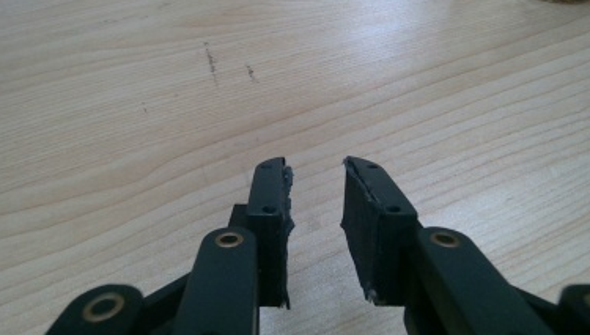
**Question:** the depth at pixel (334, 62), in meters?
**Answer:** Somewhere near 0.202 meters.

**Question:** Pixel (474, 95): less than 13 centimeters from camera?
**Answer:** No

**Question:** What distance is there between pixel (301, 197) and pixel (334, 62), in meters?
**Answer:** My estimate is 0.091 meters.

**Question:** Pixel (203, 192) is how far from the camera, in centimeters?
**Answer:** I'd estimate 15.8 centimeters.

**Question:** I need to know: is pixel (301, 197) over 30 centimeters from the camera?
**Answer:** No

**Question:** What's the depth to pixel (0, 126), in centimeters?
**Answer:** The depth is 18.6 centimeters.

